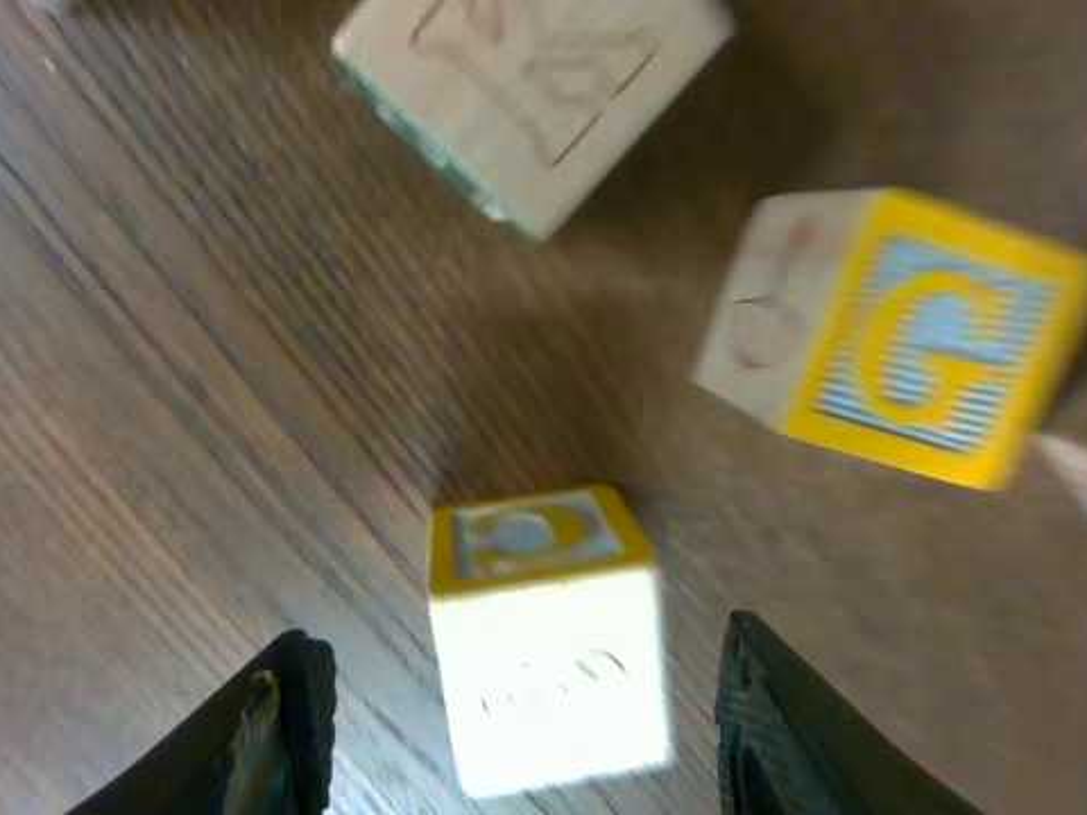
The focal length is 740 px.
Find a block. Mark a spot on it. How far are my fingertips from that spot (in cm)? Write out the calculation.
Where the fingertips would meet: pixel (493, 669), depth ≈ 9.5 cm
Block: pixel (902, 309), depth ≈ 8.6 cm
Ahead = object depth - fingertip depth = 8.6 - 9.5 = -0.9 cm
Right of the fingertips ≈ 4.8 cm
Down from the fingertips ≈ -4.6 cm
Distance = √(ahead² + right² + down²) = √((-0.9)² + 4.8² + (-4.6)²) = 6.7 cm
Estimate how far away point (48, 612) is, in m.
0.119
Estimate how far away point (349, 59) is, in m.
0.075
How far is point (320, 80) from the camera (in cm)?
10.4
